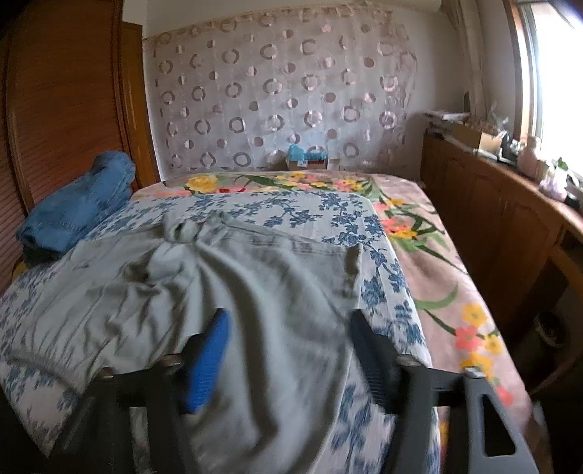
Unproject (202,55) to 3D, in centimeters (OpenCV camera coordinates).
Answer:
(-75.3, -162.6, 169.5)

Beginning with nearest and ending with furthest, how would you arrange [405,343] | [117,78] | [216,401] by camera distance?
[216,401] → [405,343] → [117,78]

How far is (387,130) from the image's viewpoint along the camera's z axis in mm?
1945

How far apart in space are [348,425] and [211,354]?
92 millimetres

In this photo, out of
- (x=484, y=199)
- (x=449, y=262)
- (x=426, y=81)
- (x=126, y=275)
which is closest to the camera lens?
(x=126, y=275)

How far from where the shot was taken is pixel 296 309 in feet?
0.624

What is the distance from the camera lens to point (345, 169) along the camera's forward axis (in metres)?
2.157

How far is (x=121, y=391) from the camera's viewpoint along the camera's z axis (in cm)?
5.5

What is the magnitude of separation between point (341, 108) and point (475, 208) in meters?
1.312

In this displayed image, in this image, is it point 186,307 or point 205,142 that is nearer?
point 186,307

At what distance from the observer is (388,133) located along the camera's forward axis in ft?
6.420

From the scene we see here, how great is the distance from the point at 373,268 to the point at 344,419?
15.1 cm

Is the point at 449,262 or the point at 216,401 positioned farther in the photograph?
the point at 449,262

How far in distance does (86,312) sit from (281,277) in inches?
8.08

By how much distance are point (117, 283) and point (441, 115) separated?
2191mm

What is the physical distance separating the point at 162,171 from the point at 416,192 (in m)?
2.260

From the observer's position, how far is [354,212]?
0.355m

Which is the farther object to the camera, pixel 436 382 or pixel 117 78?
pixel 117 78

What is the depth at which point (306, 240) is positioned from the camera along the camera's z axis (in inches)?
11.03

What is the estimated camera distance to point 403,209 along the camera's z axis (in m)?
0.940

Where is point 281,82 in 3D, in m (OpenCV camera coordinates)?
(-0.078, -1.306, 1.830)

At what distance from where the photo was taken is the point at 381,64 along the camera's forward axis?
65.35 inches

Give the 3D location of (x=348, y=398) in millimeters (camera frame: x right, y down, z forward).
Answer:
(36, 96, 126)
